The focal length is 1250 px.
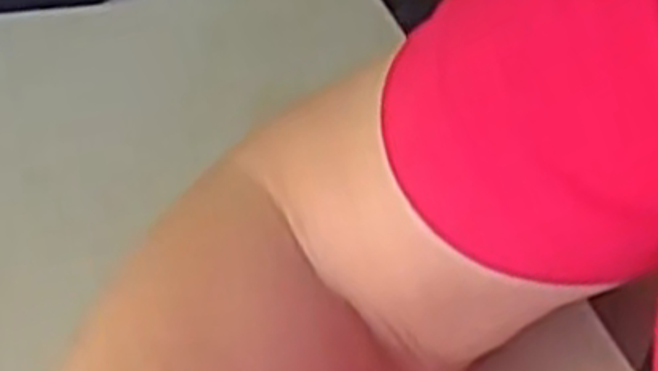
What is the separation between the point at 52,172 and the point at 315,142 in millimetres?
153

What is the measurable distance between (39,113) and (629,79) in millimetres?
289

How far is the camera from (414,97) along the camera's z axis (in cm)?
35.9

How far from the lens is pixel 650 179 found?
0.321m

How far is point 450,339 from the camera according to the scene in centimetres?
40.9

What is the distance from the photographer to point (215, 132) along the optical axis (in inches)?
20.96

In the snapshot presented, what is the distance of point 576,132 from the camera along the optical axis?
32.0cm

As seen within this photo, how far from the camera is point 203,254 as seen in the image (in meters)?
0.382

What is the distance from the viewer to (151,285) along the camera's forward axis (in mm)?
379

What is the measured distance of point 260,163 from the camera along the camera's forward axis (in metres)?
0.400

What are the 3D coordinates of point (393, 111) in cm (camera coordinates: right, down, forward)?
(1.9, -2.2, 36.7)

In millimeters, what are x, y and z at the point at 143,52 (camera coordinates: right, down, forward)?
(-81, -58, 542)

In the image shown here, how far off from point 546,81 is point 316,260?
9.8 cm

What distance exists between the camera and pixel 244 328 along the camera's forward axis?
371 millimetres

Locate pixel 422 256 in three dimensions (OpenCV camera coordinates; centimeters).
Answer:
(2.7, 2.1, 37.7)
